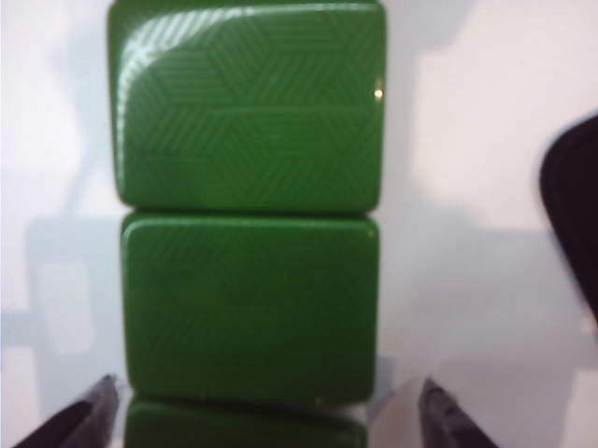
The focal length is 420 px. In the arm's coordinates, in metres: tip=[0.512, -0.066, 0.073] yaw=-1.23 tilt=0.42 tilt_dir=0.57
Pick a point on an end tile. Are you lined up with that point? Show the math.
End tile: at (250, 309)
Going straight down, the gripper lands at: (265, 394)
Gap right in the picture ~ 0.001 m
Gap up in the picture ~ 0.026 m
Picture right, in the arm's axes = (cos(yaw), sin(yaw)) = (cos(-1.23), sin(-1.23)) = (0.334, -0.942)
Picture up, in the arm's axes = (-sin(yaw), cos(yaw)) = (0.942, 0.334)
Move = gap right * picture right + gap up * picture up = 0.001 * (0.334, -0.942) + 0.026 * (0.942, 0.334) = (0.025, 0.008) m
Goal = tip + move = (0.512, -0.066) + (0.025, 0.008) = (0.537, -0.058) m
Length of the move = sqrt(0.025**2 + 0.008**2) = 0.026 m
Lined up (within 0.02 m)? 0.026 >= 0.02, so no
